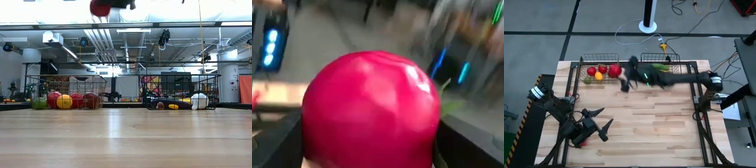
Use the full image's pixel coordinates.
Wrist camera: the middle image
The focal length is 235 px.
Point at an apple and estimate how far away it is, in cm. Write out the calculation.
Position in the image: (370, 127)
Edges: (302, 117), (433, 139)
Size in pixels = sqrt((433 - 302)^2 + (139 - 117)^2) = 133 px
Physical size: about 5.2 cm
Distance = focal length * physical size / size in pixels = 235 * 5.2 / 133 = 9.2 cm
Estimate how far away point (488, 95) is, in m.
3.446
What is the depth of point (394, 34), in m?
4.488
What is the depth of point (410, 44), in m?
4.449
